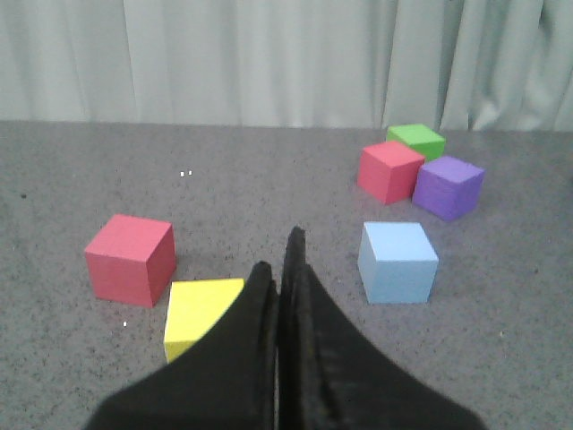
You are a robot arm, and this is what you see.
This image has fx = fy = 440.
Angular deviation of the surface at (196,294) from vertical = 90 degrees
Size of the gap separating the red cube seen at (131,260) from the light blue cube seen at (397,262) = 191 mm
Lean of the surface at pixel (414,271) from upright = 1 degree
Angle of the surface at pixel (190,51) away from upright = 2 degrees
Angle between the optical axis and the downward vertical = 55 degrees
